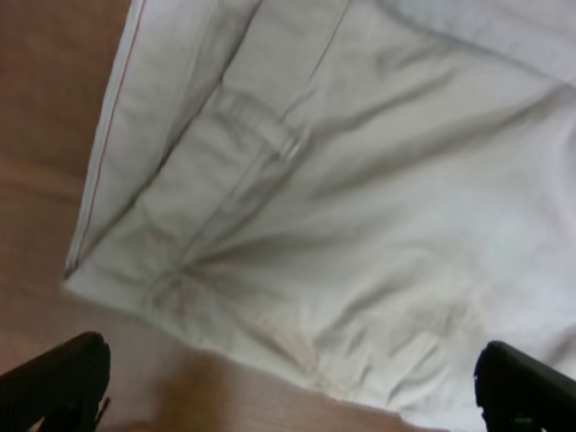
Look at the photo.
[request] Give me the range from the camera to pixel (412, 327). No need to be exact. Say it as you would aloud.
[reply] twenty-seven centimetres
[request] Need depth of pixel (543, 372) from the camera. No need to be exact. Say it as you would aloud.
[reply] seven centimetres
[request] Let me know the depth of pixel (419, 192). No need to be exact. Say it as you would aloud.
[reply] twenty-four centimetres
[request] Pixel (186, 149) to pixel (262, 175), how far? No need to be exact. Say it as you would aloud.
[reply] five centimetres
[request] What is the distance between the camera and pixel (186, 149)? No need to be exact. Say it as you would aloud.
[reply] twenty-three centimetres
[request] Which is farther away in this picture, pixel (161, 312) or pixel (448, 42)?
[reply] pixel (161, 312)
